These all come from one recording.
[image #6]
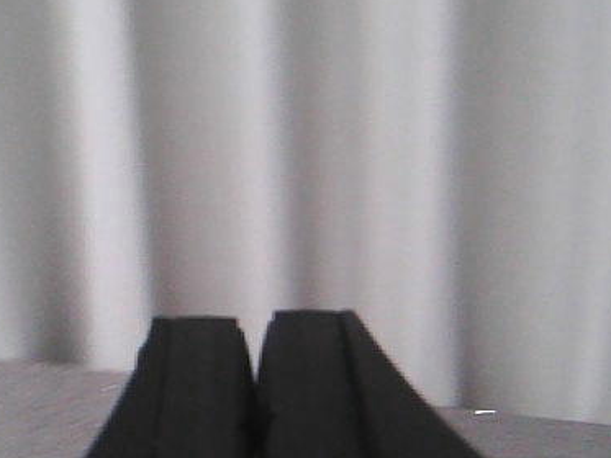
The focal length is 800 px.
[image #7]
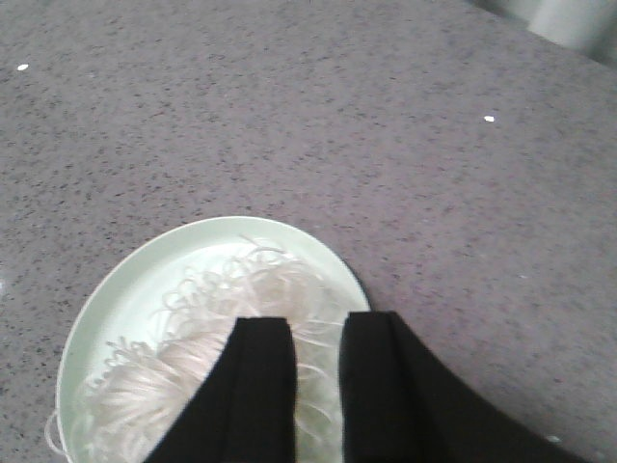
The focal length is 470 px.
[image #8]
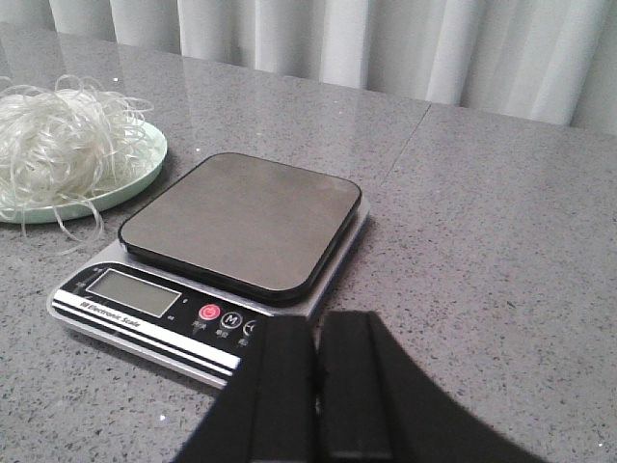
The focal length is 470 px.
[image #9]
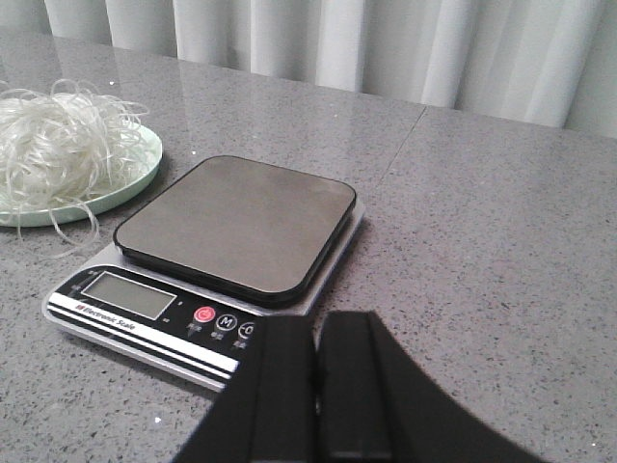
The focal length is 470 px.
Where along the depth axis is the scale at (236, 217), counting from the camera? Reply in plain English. I'd say 13.3 inches.
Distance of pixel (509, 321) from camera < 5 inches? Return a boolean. false
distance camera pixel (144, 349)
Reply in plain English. 10.2 inches, roughly.
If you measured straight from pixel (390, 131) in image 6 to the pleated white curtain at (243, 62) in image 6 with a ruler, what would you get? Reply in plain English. About 5.1 inches apart.
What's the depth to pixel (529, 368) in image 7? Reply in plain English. Maybe 11.2 inches.
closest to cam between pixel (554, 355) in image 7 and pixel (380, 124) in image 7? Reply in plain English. Pixel (554, 355) in image 7 is closer to the camera.
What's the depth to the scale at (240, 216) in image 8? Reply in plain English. Looks like 13.2 inches.
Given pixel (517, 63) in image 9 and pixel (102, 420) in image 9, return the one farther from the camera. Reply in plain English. Pixel (517, 63) in image 9, I'd say.
